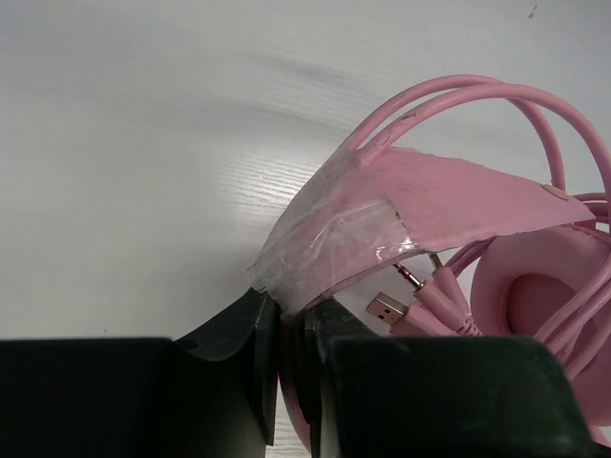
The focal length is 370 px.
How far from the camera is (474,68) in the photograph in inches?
12.96

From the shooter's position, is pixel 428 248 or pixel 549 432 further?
pixel 428 248

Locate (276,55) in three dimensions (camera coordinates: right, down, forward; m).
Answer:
(-0.024, -0.134, 0.279)

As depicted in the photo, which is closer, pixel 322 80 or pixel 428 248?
pixel 428 248

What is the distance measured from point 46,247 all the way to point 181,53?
156mm

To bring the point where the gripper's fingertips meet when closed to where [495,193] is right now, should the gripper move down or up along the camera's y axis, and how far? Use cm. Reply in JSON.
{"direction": "up", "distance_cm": 3.0}

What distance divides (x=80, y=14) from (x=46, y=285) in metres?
0.178

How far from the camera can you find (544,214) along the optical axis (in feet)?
0.390

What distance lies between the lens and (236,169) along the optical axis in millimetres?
261

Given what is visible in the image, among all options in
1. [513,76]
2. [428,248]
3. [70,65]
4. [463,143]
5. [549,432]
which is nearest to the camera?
[549,432]

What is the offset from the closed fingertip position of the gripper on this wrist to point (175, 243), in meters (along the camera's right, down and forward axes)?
(-0.081, -0.010, 0.095)

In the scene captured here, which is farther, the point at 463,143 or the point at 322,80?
the point at 463,143

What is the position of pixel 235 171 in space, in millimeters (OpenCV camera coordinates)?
(-51, -44, 261)

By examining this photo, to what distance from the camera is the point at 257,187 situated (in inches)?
10.38

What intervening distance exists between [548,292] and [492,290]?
2.6 centimetres

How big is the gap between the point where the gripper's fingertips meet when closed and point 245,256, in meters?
0.113

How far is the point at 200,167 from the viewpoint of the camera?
0.254 m

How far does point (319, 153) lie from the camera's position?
0.279 m

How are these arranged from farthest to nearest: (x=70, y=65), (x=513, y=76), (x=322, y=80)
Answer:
1. (x=513, y=76)
2. (x=322, y=80)
3. (x=70, y=65)

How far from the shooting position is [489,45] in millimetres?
337

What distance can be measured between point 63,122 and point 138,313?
13.0cm

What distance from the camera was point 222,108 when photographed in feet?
0.864

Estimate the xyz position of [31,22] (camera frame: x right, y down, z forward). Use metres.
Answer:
(-0.176, -0.135, 0.236)

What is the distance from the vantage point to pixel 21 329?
0.708 feet

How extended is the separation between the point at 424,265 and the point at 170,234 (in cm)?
18.6

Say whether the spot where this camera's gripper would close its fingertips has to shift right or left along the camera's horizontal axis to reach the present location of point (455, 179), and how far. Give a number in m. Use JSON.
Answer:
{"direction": "right", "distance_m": 0.054}

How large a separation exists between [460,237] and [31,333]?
0.790 feet
